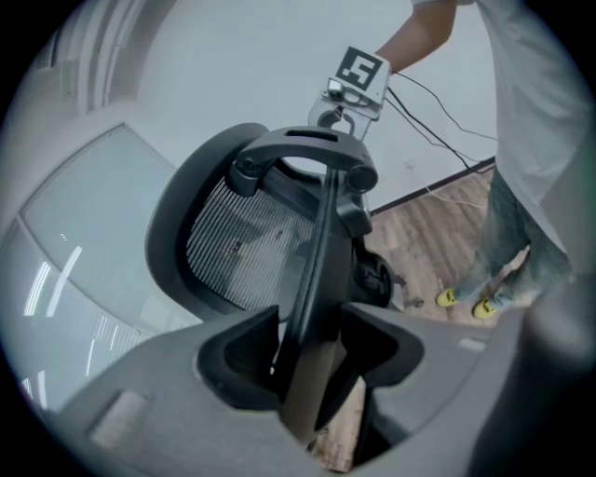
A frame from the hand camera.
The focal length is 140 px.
Quick one: depth of the point at (375, 156), in metres? Return JSON. -> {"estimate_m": 1.030}
Please tell me the depth of the point at (433, 227) as seen from the camera. Measure in metres. Return JSON. -> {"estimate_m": 1.049}
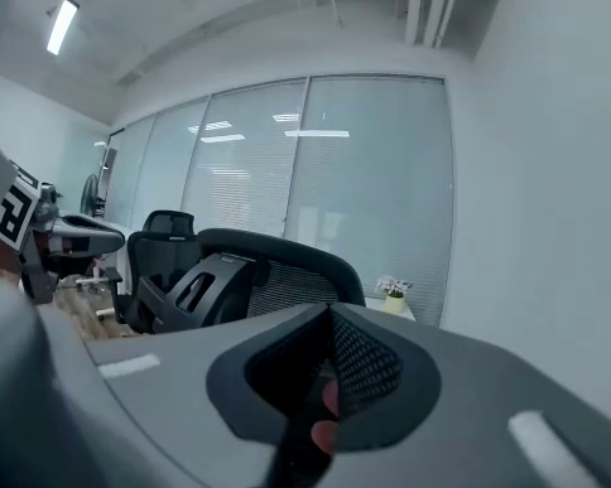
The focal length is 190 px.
Quick one: depth of the point at (485, 223), in metres? Return JSON. -> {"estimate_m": 1.075}
Please tell me the depth of the point at (395, 48) as seen from the camera. Measure in metres. Return JSON. -> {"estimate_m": 1.154}
